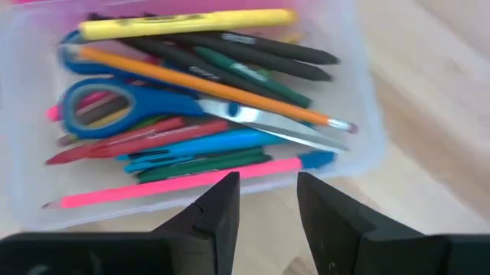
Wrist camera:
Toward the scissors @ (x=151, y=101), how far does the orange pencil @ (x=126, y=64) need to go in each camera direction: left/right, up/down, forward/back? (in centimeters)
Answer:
right: 1.3, down: 2.1, forward: 0.7
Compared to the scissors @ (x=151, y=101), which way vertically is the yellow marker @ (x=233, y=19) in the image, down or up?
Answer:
up
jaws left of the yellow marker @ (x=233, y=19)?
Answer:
no
